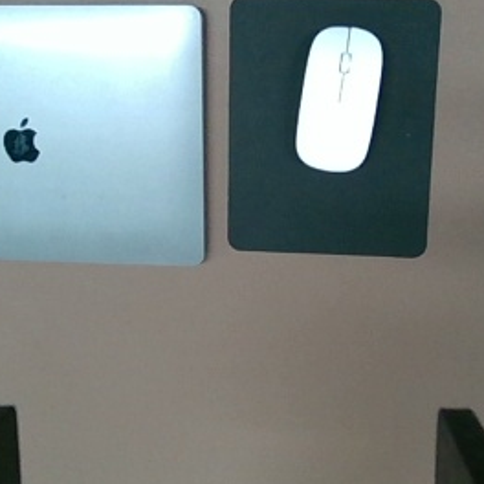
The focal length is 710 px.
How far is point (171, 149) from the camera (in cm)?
57.6
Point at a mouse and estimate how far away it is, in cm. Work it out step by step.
Position in the image: (345, 59)
Edges: (329, 172), (349, 27)
Size in pixels = √((349 - 329)² + (172 - 27)²) = 146 px
Physical size ≈ 11.3 cm
Distance = focal length × physical size / size in pixels = 710 × 11.3 / 146 = 55.0 cm
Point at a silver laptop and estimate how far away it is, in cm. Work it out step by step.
Position in the image: (19, 132)
Edges: (19, 6), (19, 259)
Size in pixels = 259 - 6 = 253 px
Physical size ≈ 21.1 cm
Distance = focal length × physical size / size in pixels = 710 × 21.1 / 253 = 59.2 cm
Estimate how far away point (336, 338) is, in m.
0.606
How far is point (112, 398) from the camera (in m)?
0.631
